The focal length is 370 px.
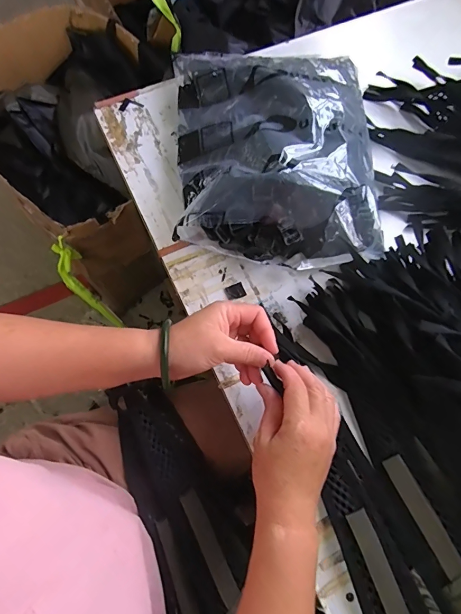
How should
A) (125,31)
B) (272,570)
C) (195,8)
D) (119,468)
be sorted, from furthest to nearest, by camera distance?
1. (125,31)
2. (195,8)
3. (119,468)
4. (272,570)

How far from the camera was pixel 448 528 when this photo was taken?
37.9 centimetres

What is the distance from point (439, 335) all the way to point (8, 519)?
389 millimetres

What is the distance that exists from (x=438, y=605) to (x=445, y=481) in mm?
118

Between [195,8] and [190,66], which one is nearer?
[190,66]

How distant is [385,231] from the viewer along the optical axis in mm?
493

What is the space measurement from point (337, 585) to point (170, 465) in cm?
21.9

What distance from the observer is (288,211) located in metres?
0.465

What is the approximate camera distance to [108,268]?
35.41 inches

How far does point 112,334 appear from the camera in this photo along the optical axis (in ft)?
1.134

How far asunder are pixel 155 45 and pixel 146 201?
0.621 metres

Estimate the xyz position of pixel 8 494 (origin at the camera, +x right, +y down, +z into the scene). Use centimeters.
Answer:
(-14.5, 12.3, 24.3)

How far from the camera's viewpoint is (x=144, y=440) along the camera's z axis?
17.83 inches

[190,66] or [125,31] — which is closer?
[190,66]

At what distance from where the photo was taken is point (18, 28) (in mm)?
895

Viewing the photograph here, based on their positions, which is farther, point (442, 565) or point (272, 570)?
point (442, 565)

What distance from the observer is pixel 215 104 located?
0.518 metres

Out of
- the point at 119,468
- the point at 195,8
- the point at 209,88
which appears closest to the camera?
the point at 119,468

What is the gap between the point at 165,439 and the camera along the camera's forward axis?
470mm

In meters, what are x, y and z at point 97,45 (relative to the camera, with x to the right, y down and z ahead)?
(-0.343, -0.676, 0.960)

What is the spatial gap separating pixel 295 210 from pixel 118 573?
41.2cm

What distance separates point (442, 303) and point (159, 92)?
0.498 m

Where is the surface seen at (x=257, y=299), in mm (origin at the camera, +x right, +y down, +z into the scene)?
(35, -10, 475)
